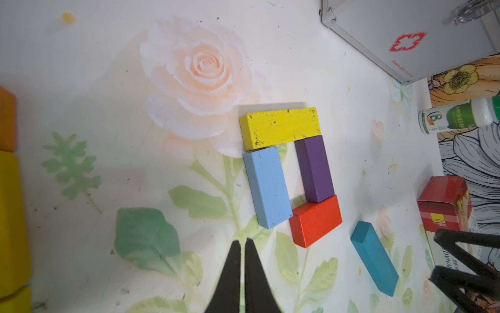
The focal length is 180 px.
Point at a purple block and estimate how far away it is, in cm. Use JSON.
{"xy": [310, 147], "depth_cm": 17.9}
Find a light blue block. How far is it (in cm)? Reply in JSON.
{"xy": [262, 163], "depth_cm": 14.8}
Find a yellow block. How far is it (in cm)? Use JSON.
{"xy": [269, 128], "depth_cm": 15.6}
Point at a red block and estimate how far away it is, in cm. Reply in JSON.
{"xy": [315, 218], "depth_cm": 17.1}
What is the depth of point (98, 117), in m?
0.11
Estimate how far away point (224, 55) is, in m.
0.16
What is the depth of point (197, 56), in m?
0.15
